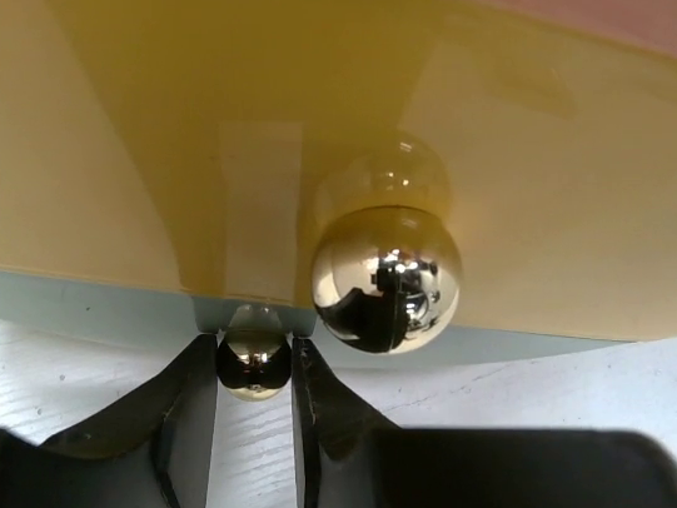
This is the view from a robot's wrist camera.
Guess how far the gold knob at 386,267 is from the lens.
about 6.9 centimetres
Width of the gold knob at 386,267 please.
about 2.2 centimetres
